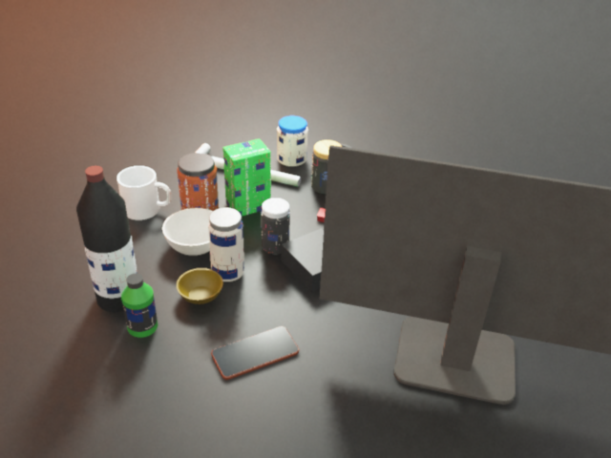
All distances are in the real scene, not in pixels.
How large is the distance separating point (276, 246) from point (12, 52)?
1394 millimetres

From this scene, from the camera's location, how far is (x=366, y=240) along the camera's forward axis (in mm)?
1150

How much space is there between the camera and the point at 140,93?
6.843 ft

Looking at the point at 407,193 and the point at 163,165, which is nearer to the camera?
the point at 407,193

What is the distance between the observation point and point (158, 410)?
3.823ft

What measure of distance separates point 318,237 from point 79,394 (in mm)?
587

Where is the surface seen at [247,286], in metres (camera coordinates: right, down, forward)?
(-0.122, 0.122, 1.418)

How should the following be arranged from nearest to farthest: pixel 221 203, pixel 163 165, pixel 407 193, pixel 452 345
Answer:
pixel 407 193
pixel 452 345
pixel 221 203
pixel 163 165

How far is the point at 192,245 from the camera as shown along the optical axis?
1.43m

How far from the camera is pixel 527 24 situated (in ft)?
8.69

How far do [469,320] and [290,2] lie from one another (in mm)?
1961

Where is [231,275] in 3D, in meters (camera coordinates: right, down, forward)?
(-0.156, 0.097, 1.411)

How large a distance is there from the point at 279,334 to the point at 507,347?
1.446 feet

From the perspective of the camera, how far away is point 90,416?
1.15 m

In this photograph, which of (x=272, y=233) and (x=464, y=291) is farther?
(x=272, y=233)

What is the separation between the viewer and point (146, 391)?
3.924ft

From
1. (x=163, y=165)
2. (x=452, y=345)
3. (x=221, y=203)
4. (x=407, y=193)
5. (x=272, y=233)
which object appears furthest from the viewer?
(x=163, y=165)

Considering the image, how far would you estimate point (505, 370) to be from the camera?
1247mm

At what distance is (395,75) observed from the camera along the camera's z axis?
224.5 cm

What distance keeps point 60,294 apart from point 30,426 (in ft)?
1.06

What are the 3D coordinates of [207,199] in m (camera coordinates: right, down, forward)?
(-0.225, -0.067, 1.541)

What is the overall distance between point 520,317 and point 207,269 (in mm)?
630
